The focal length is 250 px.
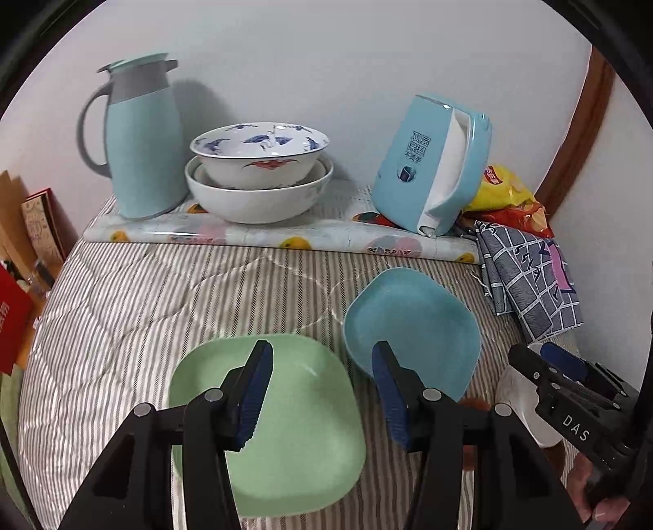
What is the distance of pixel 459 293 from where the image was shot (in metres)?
0.30

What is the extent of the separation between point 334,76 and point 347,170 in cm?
17.8

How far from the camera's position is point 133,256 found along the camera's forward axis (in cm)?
25.7

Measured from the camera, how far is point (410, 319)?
25.9 centimetres

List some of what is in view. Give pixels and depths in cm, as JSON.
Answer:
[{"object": "pale blue thermos jug", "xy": [143, 142], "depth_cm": 21.7}, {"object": "square green plate", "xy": [285, 432], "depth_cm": 17.2}, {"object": "printed board", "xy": [285, 236], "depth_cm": 28.6}, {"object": "square blue plate", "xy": [412, 321], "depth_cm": 25.7}]

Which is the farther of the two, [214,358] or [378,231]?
[378,231]

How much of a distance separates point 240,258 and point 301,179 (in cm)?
12.2

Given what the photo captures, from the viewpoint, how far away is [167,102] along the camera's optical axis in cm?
21.3

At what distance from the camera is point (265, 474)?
0.15 meters

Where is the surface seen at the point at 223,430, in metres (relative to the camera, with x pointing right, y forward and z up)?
(-0.030, 0.063, -0.045)

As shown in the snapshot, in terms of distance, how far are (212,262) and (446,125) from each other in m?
0.33

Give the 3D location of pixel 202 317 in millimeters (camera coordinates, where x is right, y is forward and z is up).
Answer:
(-121, 229, -35)

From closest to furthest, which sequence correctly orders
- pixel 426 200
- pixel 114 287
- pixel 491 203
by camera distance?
pixel 114 287
pixel 426 200
pixel 491 203

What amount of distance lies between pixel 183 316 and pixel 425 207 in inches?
12.68

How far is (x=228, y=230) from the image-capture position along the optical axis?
27.9 cm

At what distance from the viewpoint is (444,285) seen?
31.0 centimetres

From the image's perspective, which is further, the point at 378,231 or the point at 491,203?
the point at 491,203

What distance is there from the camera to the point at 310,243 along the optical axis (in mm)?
292
